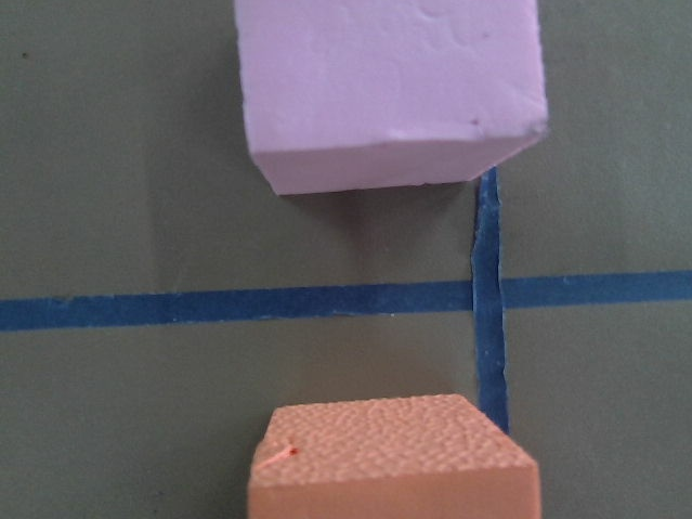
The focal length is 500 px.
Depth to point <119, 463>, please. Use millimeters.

The depth is 156 millimeters.

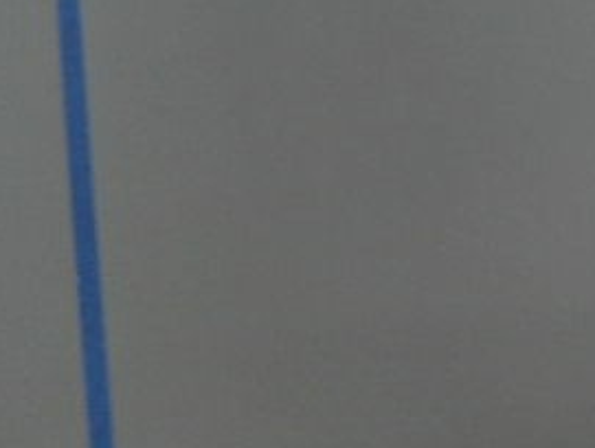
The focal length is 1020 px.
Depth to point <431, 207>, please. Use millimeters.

The depth is 425 millimeters.

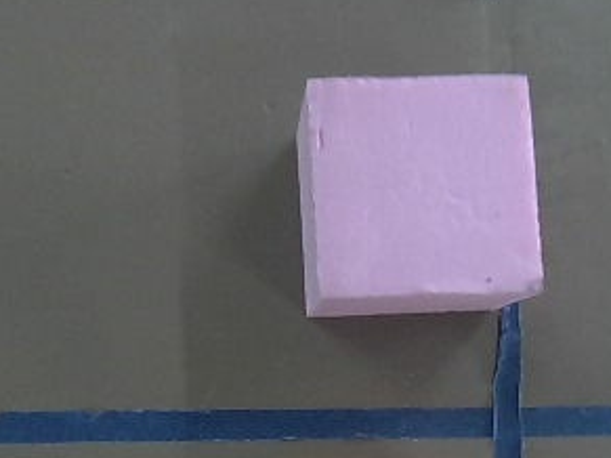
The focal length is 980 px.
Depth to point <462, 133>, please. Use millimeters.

The depth is 270 millimeters.

